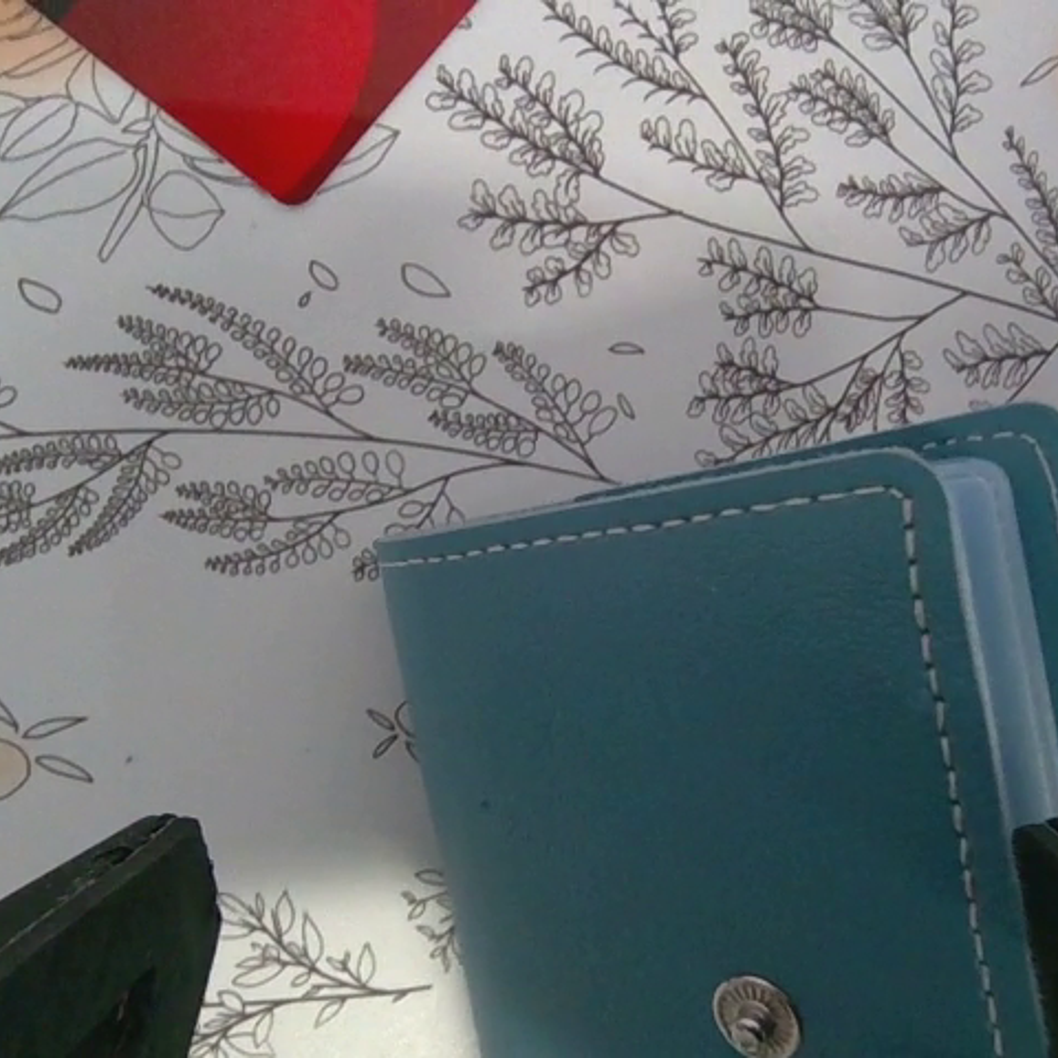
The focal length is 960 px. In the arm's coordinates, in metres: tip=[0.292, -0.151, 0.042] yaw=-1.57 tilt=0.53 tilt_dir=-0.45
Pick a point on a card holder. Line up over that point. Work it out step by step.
Card holder: at (761, 671)
Going straight down, the gripper lands at: (610, 871)
Offset right in the image ~ 0.011 m
Offset up in the image ~ 0.021 m
Image right, in the arm's axes = (cos(yaw), sin(yaw)) = (cos(-1.57), sin(-1.57)) = (0.001, -1.000)
Image up, in the arm's axes = (-sin(yaw), cos(yaw)) = (1.000, 0.001)
Move = offset right * image right + offset up * image up = 0.011 * (0.001, -1.000) + 0.021 * (1.000, 0.001) = (0.021, -0.011) m
New position = tip + move = (0.292, -0.151) + (0.021, -0.011) = (0.313, -0.162) m
Length of the move = sqrt(0.021**2 + (-0.011)**2) = 0.024 m
Already lined up (within 0.02 m)? 0.024 >= 0.02, so no
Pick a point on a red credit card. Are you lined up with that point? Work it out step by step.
Red credit card: at (274, 76)
Going straight down, the gripper lands at: (610, 871)
Offset right in the image ~ -0.035 m
Offset up in the image ~ 0.095 m
Image right, in the arm's axes = (cos(yaw), sin(yaw)) = (cos(-1.57), sin(-1.57)) = (0.001, -1.000)
Image up, in the arm's axes = (-sin(yaw), cos(yaw)) = (1.000, 0.001)
Move = offset right * image right + offset up * image up = -0.035 * (0.001, -1.000) + 0.095 * (1.000, 0.001) = (0.095, 0.035) m
New position = tip + move = (0.292, -0.151) + (0.095, 0.035) = (0.387, -0.116) m
Length of the move = sqrt(0.095**2 + 0.035**2) = 0.101 m
Lined up (within 0.02 m)? 0.101 >= 0.02, so no
